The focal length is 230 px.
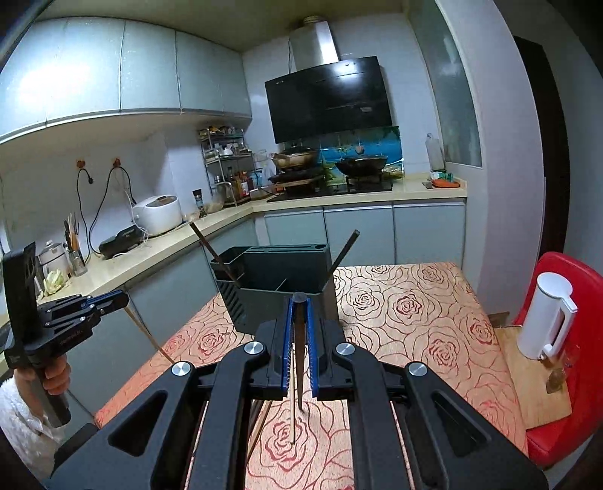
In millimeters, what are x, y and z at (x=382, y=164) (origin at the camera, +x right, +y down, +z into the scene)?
(475, -474, 1216)

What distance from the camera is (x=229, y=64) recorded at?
4.420 feet

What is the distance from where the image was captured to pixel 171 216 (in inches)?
44.83

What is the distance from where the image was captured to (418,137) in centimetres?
130.7

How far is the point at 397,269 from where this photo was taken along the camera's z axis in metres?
0.568

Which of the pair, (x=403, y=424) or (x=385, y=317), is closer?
(x=403, y=424)

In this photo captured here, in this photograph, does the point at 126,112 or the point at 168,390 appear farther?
the point at 126,112

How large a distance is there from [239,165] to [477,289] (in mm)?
1739

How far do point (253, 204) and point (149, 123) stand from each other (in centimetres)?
85.0

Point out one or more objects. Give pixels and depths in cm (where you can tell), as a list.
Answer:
- white kettle (546,316)
- red chair (565,339)
- dark utensil holder (279,286): 37.7 cm
- dark chopstick (298,354)

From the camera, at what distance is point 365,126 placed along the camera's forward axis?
1.322 m

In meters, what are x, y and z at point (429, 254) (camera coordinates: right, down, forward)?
(0.672, 0.034, 1.065)

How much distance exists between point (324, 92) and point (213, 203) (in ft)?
3.509

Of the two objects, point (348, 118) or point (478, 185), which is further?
point (348, 118)

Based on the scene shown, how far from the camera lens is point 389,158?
1.447 metres

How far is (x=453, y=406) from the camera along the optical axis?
0.042 m

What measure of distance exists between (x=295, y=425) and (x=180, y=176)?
4.792 feet

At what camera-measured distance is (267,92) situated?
1.439 metres
